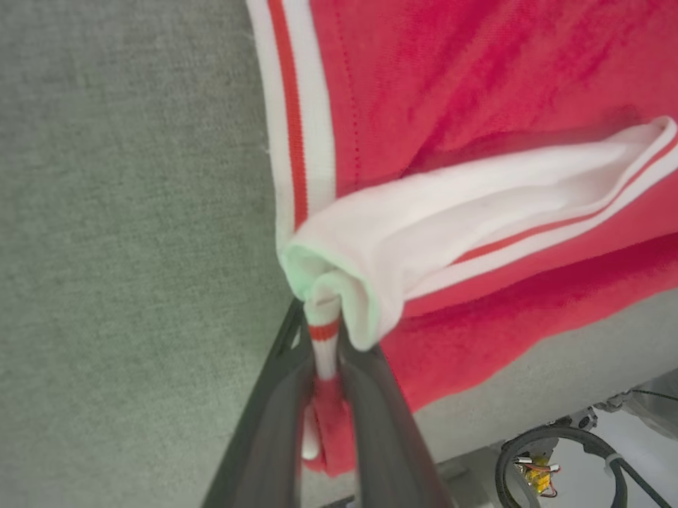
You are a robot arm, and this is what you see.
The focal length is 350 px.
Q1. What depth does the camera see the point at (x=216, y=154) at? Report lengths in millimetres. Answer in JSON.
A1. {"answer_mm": 112}

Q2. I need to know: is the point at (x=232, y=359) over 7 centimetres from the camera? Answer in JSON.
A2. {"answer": true}

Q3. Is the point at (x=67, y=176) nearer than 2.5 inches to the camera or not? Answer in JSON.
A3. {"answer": false}

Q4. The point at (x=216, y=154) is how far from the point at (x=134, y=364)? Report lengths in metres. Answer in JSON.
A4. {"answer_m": 0.085}

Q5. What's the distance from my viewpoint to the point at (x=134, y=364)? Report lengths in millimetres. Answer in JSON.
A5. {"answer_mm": 129}

